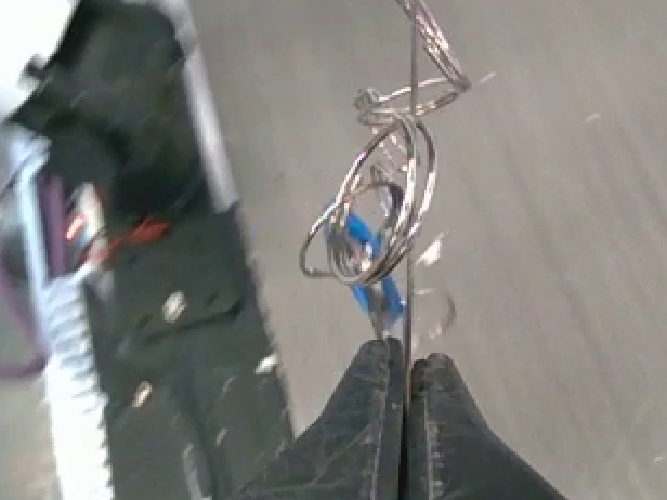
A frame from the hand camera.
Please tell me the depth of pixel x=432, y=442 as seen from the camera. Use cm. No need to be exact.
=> Roughly 10 cm
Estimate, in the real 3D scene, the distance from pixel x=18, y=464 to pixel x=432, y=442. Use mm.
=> Roughly 470 mm
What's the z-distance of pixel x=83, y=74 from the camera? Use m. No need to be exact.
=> Roughly 0.45 m
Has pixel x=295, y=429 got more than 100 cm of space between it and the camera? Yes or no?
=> No
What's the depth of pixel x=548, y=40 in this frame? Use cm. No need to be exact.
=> Roughly 58 cm
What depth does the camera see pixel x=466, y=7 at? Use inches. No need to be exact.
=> Roughly 24 in
